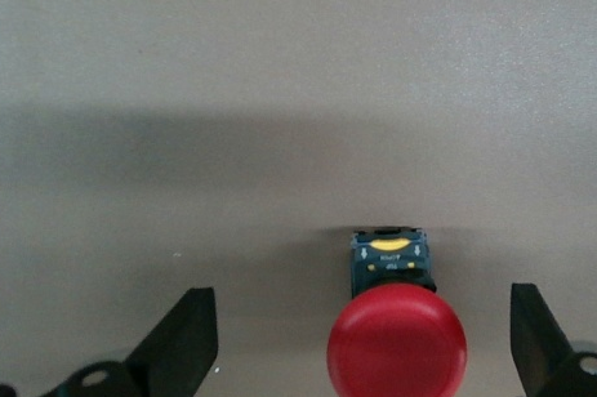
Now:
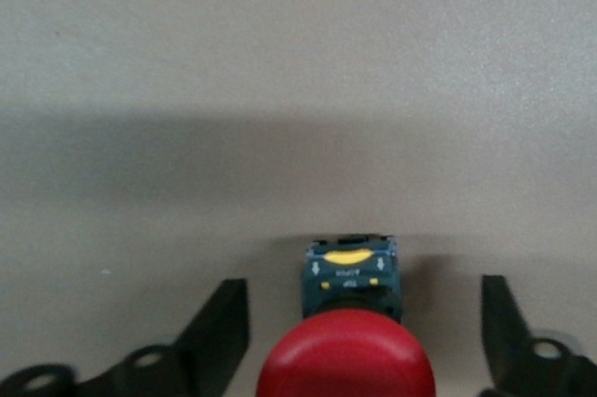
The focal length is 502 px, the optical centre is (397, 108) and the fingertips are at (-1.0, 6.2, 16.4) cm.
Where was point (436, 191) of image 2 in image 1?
[459, 191]
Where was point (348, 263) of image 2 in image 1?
[391, 249]
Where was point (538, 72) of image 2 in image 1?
[548, 90]
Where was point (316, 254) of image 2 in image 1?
[361, 242]
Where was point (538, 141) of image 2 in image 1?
[547, 149]
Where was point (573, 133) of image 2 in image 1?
[577, 143]
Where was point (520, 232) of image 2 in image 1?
[530, 227]
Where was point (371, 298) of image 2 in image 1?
[411, 277]
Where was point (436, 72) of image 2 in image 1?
[461, 89]
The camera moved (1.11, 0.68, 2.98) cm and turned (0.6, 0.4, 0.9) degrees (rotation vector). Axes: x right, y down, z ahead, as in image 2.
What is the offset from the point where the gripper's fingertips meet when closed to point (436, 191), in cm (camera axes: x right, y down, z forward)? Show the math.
Same point in image 1: (459, 191)
Lens distortion: small
Without the rotation = (459, 191) rotated by (-0.6, -0.4, -0.9) degrees = (457, 195)
Parallax in x = 457 - 436 = 21 px
Pixels from centre = 457 - 397 = 60 px
Depth = (focal length * move right - pixels from centre * move ahead) / parallax = (502 * 1.11 - 60 * 2.98) / 21 = (557.22 - 178.8) / 21 = 378.42 / 21 = 18.0 cm
Right of the camera = (x - centre x) * depth / focal length = (436 - 397) * 18.0 / 502 = 1.4 cm
Down from the camera = (y - centre y) * depth / focal length = (191 - 108) * 18.0 / 502 = 3.0 cm
From the fingertips = (right, down, depth) - fingertips = (1.4, 3.0, 18.0) - (-1.0, 6.2, 16.4) = (2.4, -3.2, 1.6) cm
Would the fingertips close on that exact spot? no
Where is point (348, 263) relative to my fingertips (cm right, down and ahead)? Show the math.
Same point in image 1: (391, 249)
Lens distortion: small
Without the rotation = (391, 249) rotated by (-0.6, -0.4, -0.9) degrees = (390, 255)
Parallax in x = 390 - 348 = 42 px
Pixels from centre = 390 - 397 = -7 px
Depth = (focal length * move right - pixels from centre * move ahead) / parallax = (502 * 1.11 - (-7) * 2.98) / 42 = (557.22 - (-20.86)) / 42 = 578.08 / 42 = 13.8 cm
Right of the camera = (x - centre x) * depth / focal length = (348 - 397) * 13.8 / 502 = -1.3 cm
Down from the camera = (y - centre y) * depth / focal length = (263 - 108) * 13.8 / 502 = 4.3 cm
From the fingertips = (right, down, depth) - fingertips = (-1.3, 4.3, 13.8) - (-1.0, 6.2, 16.4) = (-0.3, -1.9, -2.6) cm
Would the fingertips close on that exact spot? no
